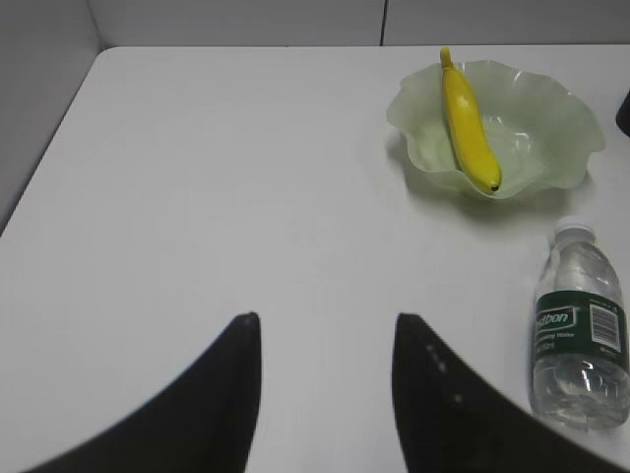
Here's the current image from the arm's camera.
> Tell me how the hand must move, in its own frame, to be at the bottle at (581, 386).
Right by 166 mm, down by 136 mm, forward by 154 mm
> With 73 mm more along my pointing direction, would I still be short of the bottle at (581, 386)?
Yes
